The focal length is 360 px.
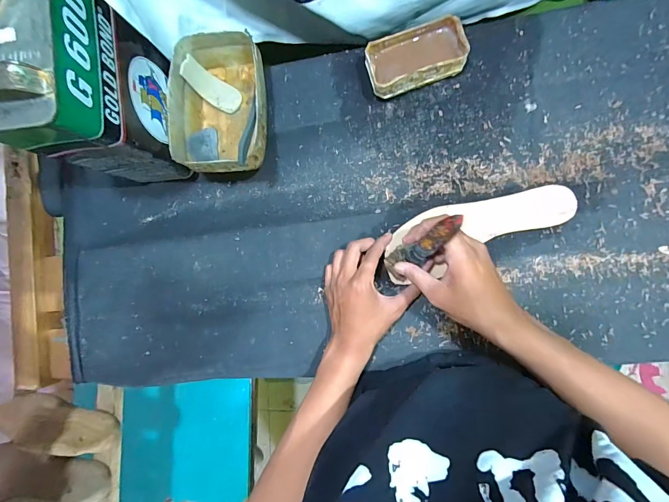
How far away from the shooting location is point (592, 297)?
17.75 inches

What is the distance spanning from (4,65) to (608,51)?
658 mm

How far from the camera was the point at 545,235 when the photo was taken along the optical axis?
46.1 cm

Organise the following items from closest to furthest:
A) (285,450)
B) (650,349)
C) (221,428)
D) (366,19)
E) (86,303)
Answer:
(285,450) < (650,349) < (86,303) < (366,19) < (221,428)

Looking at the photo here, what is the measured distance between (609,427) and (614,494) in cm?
13.4

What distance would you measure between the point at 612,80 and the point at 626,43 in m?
0.05

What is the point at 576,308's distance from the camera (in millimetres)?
453

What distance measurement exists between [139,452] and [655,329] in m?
0.97

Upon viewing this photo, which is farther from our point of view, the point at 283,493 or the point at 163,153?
the point at 163,153

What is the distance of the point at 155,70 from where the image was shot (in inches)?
18.16

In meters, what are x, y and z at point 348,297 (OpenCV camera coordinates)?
(0.018, 0.058, 0.443)

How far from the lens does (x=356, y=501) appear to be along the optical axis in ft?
0.75

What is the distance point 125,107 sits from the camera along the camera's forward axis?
39.9cm

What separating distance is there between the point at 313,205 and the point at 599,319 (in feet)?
1.33

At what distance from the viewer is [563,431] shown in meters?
0.28

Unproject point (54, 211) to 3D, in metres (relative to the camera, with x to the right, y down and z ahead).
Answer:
(-0.454, -0.064, 0.577)

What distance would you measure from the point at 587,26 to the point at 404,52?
236 millimetres

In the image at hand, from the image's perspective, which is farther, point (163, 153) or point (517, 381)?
point (163, 153)

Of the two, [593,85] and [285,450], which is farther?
[593,85]

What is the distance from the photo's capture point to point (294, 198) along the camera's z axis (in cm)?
54.7

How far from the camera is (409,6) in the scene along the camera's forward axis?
2.065 ft

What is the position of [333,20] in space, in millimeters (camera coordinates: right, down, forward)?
(-1, -395, 607)

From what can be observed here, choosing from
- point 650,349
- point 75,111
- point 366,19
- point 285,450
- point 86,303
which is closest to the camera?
point 75,111
